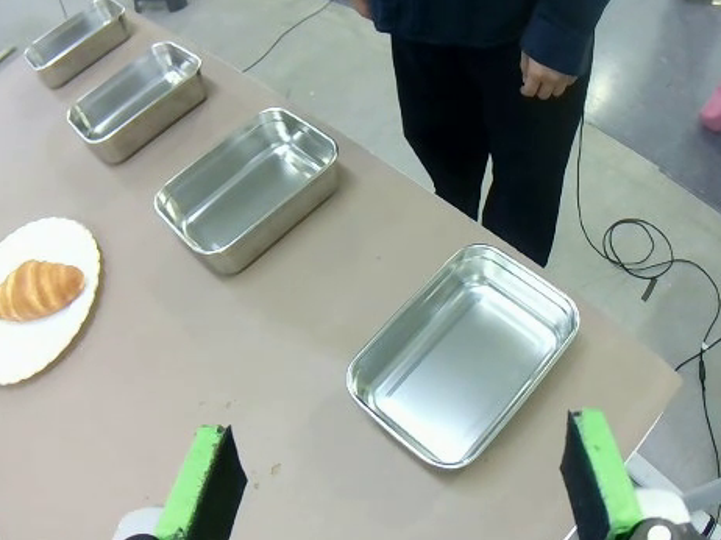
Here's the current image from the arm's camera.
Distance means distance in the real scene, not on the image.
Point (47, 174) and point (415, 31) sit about 55 centimetres from each other.
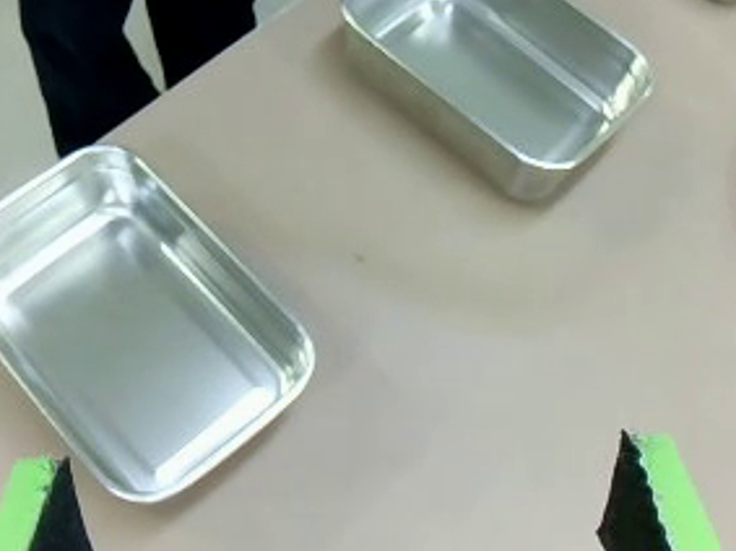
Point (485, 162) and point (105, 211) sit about 24 centimetres from each other.
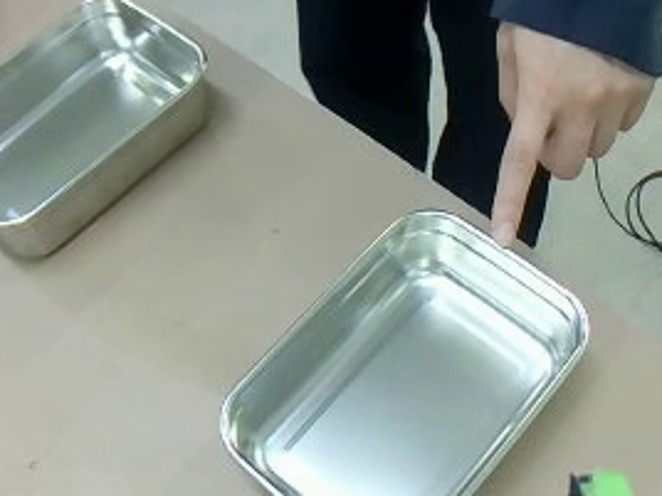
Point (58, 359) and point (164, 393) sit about 7 centimetres from each other.
